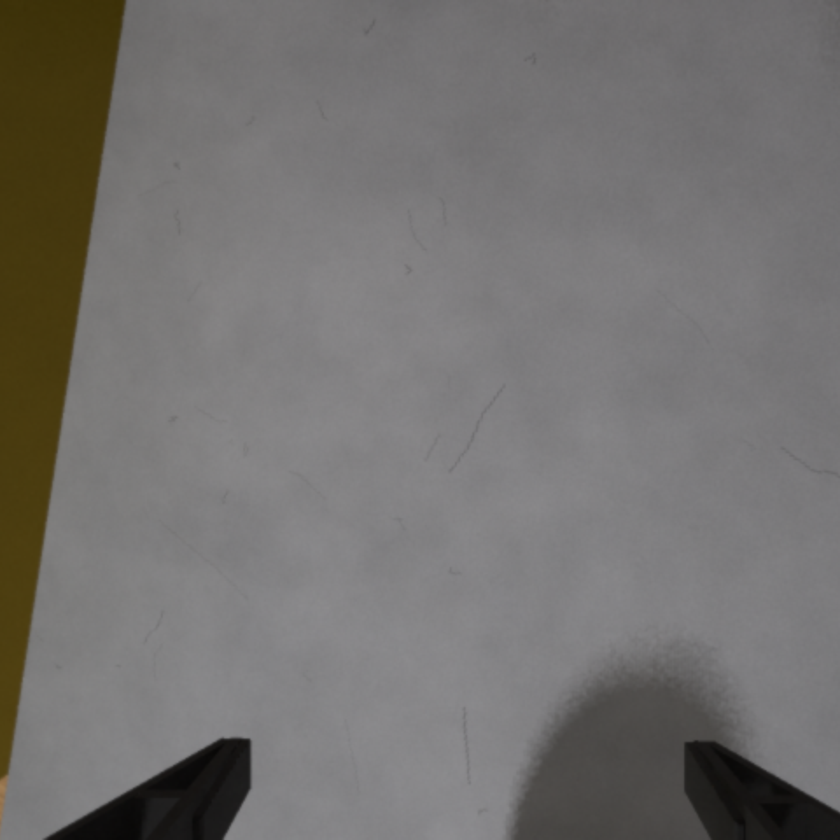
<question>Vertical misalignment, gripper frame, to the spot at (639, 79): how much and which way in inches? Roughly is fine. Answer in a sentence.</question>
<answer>In the wrist camera image, the vertical offset of the spot at (639, 79) from the gripper's pointing line is 6 inches up.</answer>
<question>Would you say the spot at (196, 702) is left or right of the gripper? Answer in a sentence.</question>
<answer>Horizontally, the spot at (196, 702) is offset from the gripper to the left.</answer>
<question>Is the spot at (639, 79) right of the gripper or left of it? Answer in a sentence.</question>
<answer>In this image, the spot at (639, 79) sits on the gripper's right.</answer>
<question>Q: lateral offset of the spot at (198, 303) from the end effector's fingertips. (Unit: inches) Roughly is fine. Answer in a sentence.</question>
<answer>The arm's lateral step to align the jaws with the spot at (198, 303) is 4 inches to the left.</answer>
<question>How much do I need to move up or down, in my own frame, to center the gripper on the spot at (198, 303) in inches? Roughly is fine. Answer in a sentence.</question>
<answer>Relative to where the jaws point in the wrist view, the spot at (198, 303) is 4 inches up.</answer>
